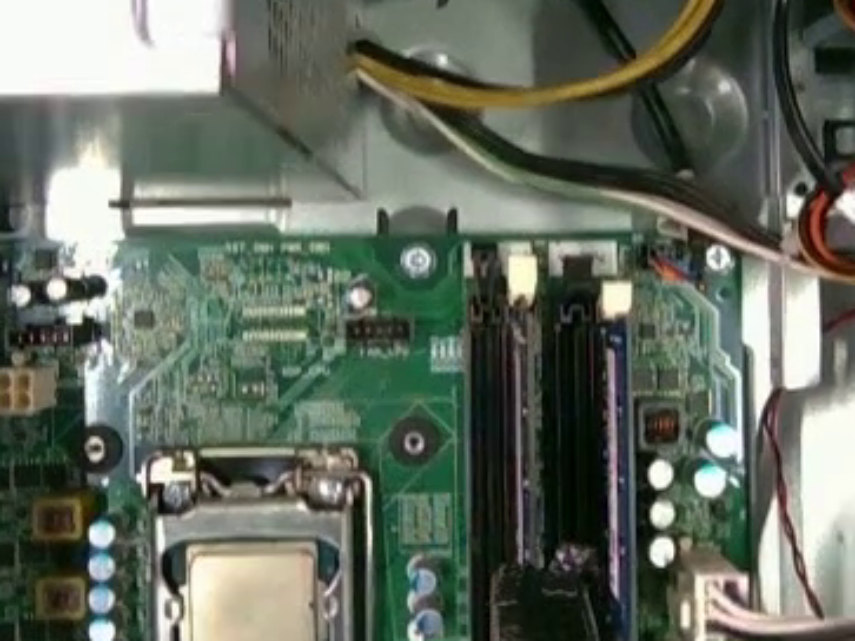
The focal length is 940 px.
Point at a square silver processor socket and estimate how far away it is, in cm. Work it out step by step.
Location: (253, 623)
Edge pixels: (187, 615), (319, 615)
Size in the image = 319 - 187 = 132 px
Real size ~ 3.0 cm
Distance = focal length * real size / size in the image = 940 * 3.0 / 132 = 21.4 cm
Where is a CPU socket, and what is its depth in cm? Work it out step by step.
Location: (262, 564)
Edge pixels: (153, 592), (369, 580)
Size in the image = sqrt((369 - 153)**2 + (592 - 580)**2) = 216 px
Real size ~ 4.9 cm
Distance = focal length * real size / size in the image = 940 * 4.9 / 216 = 21.3 cm
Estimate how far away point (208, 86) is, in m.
0.083
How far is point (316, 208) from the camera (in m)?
0.230
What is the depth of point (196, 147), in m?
0.124
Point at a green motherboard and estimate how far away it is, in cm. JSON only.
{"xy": [27, 463], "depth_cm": 21.8}
